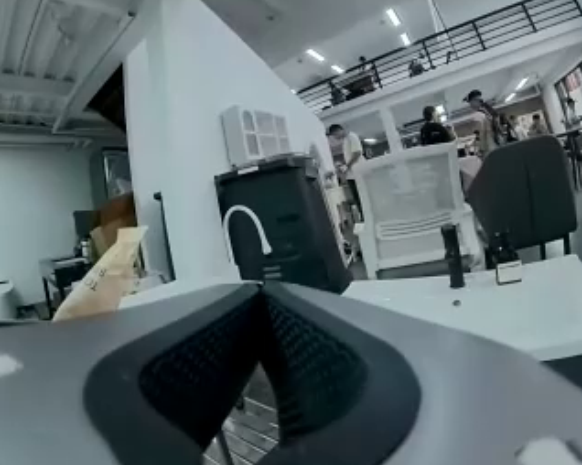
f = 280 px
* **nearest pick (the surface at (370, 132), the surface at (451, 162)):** surface at (451, 162)
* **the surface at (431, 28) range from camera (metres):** 4.56
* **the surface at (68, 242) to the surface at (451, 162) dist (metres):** 4.76
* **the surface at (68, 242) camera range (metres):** 3.55
